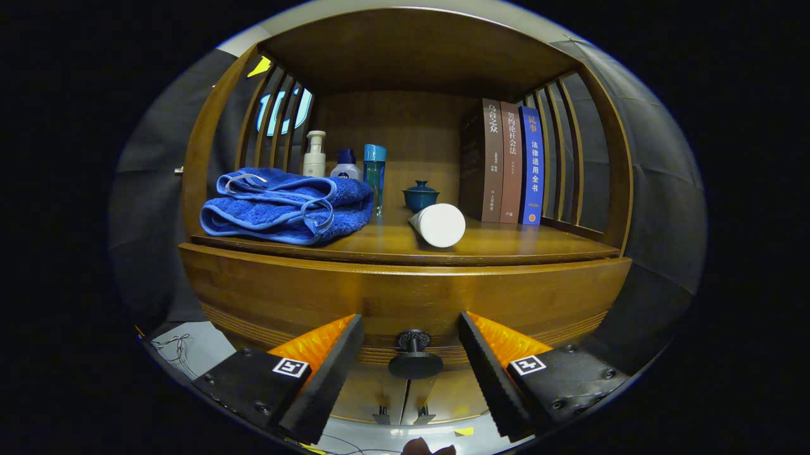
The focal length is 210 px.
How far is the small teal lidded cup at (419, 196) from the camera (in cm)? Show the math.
Physical size ≈ 6.0 cm
Opposite edges: (406, 207), (431, 187)
Apparent size = sqrt((431 - 406)^2 + (207 - 187)^2) = 32 px
Distance = focal length * physical size / apparent size = 210 * 6.0 / 32 = 39.4 cm
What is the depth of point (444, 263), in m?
0.148
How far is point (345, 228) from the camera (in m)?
0.183
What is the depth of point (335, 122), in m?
0.411
